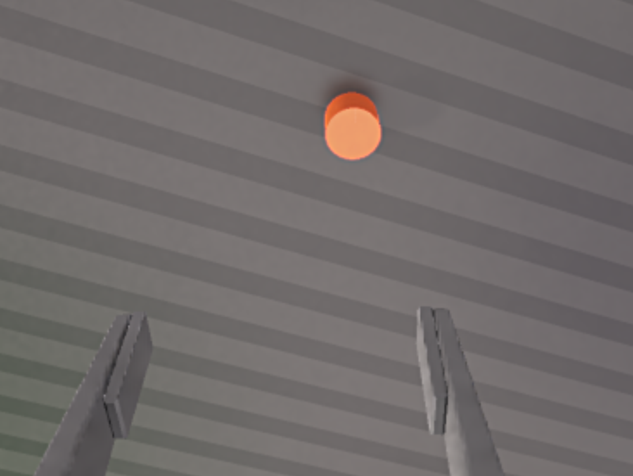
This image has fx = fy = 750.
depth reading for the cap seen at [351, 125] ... 34 cm.
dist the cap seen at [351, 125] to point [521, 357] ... 19 cm.
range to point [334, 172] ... 38 cm.
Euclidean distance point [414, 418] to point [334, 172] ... 18 cm.
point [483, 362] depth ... 45 cm.
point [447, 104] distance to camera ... 36 cm.
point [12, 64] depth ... 35 cm.
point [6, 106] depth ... 36 cm.
